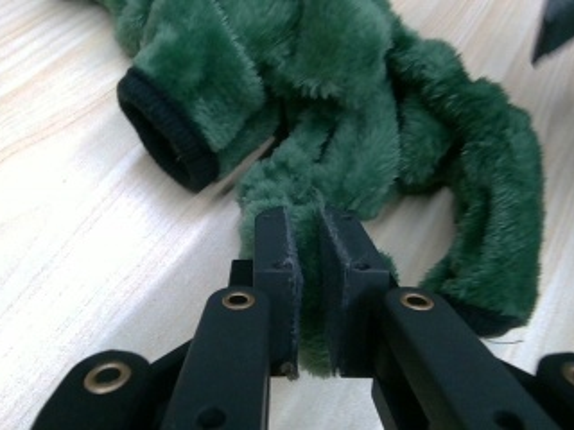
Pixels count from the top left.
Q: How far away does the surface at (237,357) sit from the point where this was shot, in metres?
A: About 0.058 metres.
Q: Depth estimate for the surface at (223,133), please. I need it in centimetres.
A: About 13.9 centimetres.
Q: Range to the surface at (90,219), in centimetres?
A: About 14.8 centimetres.
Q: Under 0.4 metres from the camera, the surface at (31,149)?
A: Yep.
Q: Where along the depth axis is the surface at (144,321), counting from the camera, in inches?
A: About 5.4 inches.
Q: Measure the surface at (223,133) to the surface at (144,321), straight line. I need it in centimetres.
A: About 7.3 centimetres.
